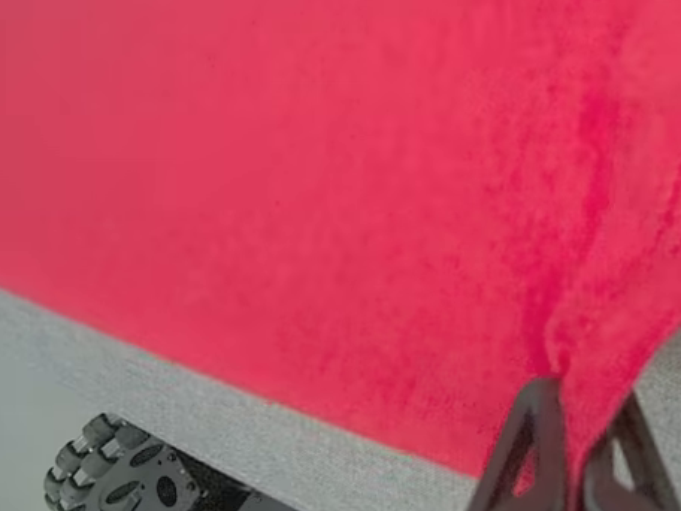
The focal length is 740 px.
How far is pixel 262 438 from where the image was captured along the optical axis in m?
0.23

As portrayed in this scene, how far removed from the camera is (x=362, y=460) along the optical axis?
0.21 meters

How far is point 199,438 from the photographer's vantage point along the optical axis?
0.810 ft

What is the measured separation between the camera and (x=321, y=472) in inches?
8.50
